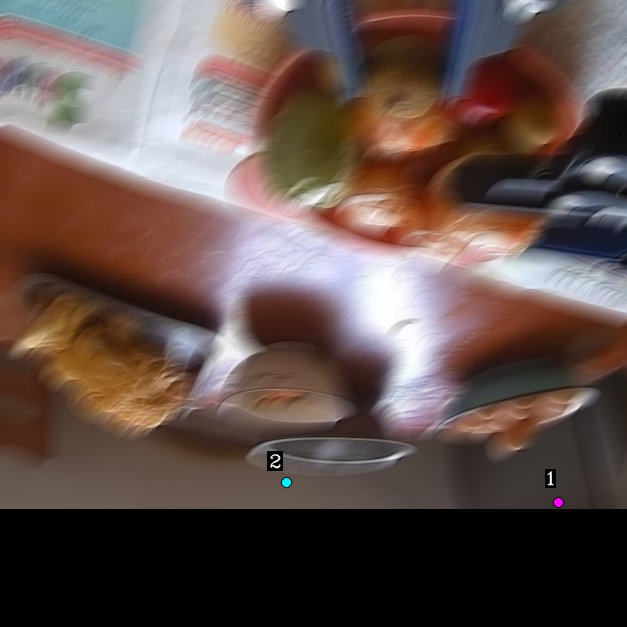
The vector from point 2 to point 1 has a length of 0.711 m.
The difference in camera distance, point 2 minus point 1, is 0.368 m.
